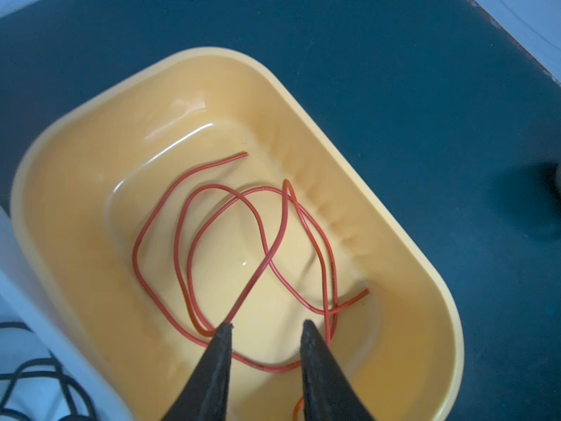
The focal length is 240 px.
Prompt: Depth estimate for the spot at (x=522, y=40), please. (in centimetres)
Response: Estimated at 31.0 cm.

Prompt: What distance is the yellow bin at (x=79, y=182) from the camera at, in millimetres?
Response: Depth: 143 mm.

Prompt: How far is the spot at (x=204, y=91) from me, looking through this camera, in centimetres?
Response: Maybe 16.6 cm.

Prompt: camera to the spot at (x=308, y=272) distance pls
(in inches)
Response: 7.6 in, roughly.

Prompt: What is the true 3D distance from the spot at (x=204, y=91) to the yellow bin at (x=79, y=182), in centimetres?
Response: About 10.1 cm apart.

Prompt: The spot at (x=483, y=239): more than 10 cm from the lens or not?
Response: Yes

